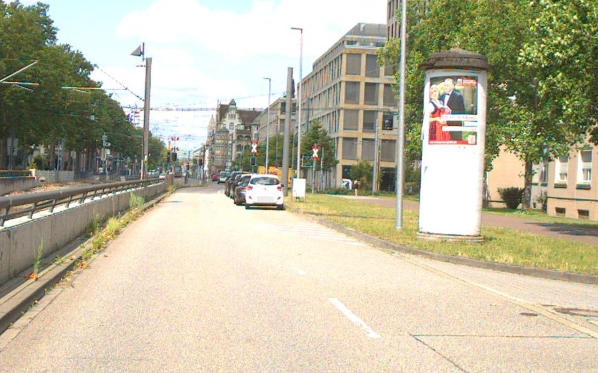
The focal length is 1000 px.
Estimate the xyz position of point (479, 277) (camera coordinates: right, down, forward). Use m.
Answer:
(3.07, 1.48, 17.47)

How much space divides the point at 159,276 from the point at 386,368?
293 inches

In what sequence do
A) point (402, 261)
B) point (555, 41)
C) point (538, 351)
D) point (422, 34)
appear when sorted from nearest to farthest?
point (538, 351)
point (402, 261)
point (555, 41)
point (422, 34)

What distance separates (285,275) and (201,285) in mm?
1988

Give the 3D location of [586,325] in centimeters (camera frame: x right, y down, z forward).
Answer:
(313, 145, 1126)

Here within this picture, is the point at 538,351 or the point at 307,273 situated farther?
the point at 307,273

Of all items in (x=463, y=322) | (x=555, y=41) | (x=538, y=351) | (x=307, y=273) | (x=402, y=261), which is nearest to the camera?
(x=538, y=351)

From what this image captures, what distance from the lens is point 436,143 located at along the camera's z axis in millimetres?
22833

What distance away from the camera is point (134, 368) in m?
8.10

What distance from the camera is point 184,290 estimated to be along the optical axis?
1362 cm

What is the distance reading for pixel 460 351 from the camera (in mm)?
9480

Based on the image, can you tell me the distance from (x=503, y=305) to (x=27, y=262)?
21.1 ft

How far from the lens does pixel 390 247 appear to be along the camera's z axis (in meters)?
22.0

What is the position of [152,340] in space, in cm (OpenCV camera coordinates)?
(-140, 141, 957)

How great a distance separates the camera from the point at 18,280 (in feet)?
42.5

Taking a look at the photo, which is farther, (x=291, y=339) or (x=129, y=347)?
(x=291, y=339)

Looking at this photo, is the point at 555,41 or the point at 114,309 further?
the point at 555,41

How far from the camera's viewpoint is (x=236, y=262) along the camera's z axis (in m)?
18.1

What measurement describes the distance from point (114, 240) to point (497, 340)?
44.5ft

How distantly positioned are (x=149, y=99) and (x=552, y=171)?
28.9 meters

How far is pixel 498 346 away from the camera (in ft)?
32.3

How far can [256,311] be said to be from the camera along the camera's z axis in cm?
1186

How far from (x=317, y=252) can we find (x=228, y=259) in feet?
9.04
